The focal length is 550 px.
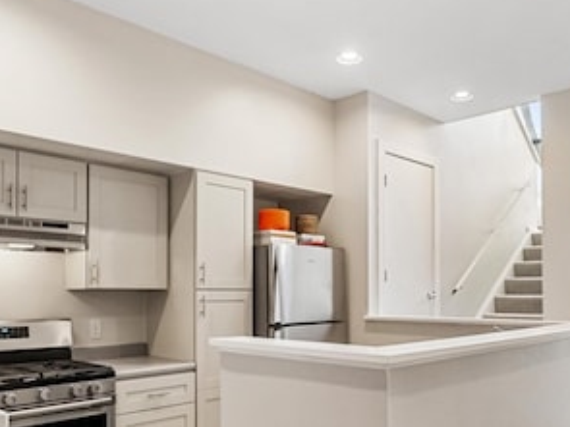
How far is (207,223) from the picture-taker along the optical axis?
3710 mm

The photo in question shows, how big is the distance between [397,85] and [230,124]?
1372mm

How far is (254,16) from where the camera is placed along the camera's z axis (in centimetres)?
343

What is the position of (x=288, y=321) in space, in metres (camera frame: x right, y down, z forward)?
(0.03, 0.79, 3.90)

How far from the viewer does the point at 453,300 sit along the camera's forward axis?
5.21 metres

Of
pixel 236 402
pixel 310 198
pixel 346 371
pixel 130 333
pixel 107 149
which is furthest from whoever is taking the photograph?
pixel 310 198

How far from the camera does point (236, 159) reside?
12.9 feet

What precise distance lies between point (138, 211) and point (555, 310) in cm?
316

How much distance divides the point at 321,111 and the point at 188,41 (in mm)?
1294

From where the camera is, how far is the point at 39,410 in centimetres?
276

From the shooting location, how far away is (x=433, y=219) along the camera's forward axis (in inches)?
198

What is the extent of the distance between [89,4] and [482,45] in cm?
238

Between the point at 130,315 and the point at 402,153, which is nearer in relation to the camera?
the point at 130,315

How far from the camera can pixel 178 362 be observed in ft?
11.6

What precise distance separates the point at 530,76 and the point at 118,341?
351 centimetres

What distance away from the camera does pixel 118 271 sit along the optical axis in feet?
11.6

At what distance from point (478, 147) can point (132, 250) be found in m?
3.88

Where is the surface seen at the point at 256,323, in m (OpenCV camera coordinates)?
(-0.20, 0.81, 3.93)

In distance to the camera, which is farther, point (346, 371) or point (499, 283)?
point (499, 283)

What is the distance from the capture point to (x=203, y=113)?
3778 millimetres

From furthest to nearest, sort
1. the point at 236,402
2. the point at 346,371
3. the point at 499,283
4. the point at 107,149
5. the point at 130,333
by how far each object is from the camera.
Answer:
the point at 499,283 > the point at 130,333 > the point at 107,149 > the point at 236,402 > the point at 346,371

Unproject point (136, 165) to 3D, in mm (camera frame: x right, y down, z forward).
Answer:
(-915, -276, 3602)
